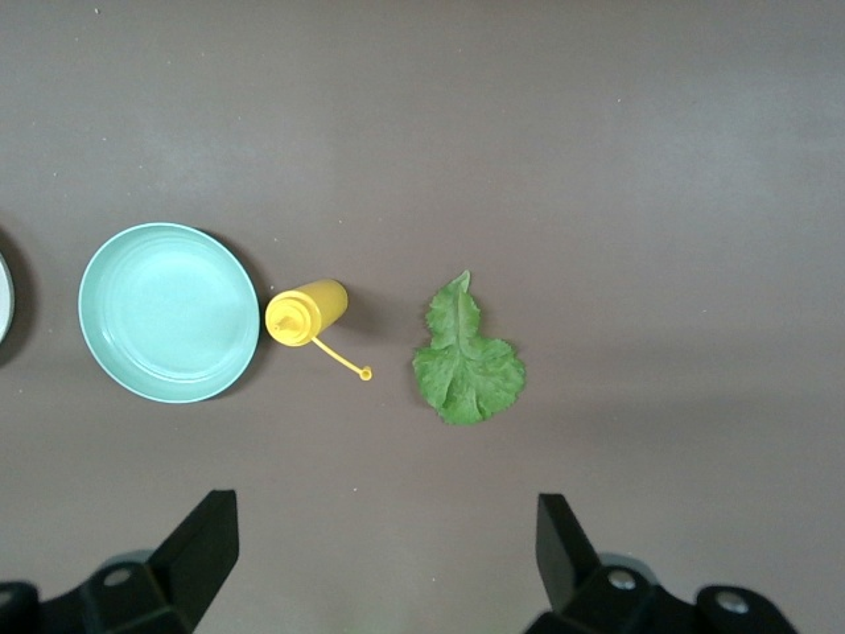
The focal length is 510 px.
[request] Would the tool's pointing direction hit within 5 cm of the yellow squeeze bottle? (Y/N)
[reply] N
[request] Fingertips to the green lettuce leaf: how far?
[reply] 40.0 cm
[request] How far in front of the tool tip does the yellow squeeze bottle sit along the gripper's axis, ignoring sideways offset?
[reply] 26.2 cm
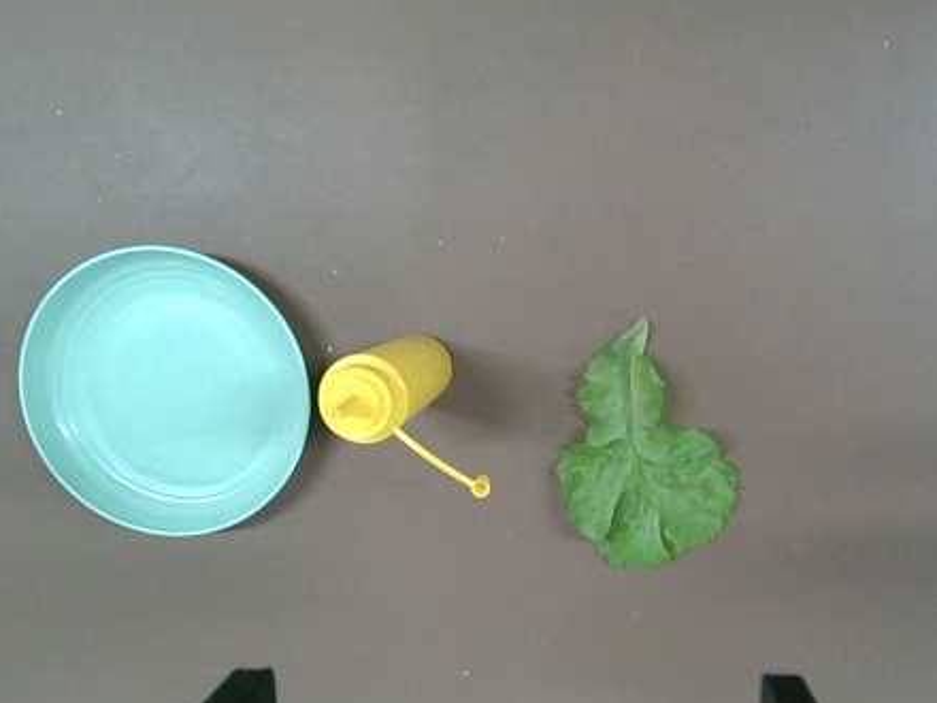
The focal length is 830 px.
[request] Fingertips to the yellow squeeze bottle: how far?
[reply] 27.7 cm
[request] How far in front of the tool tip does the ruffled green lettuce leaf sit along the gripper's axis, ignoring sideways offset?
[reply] 39.4 cm
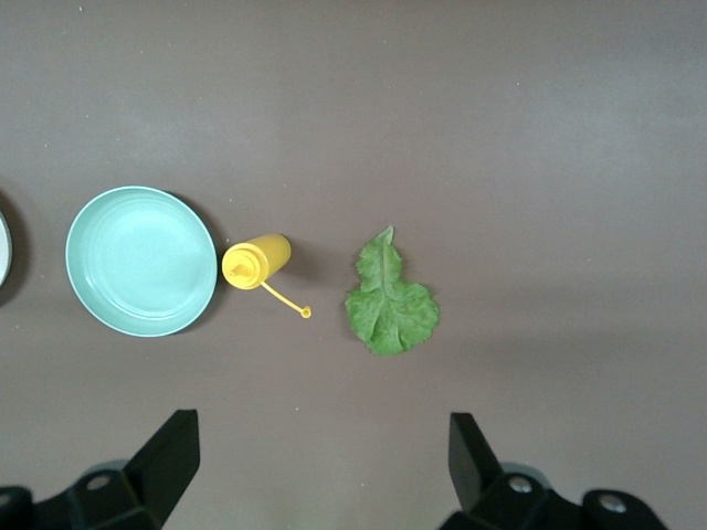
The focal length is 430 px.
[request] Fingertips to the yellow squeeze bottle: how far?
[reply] 27.7 cm
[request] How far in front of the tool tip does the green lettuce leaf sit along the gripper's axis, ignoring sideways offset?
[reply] 39.6 cm
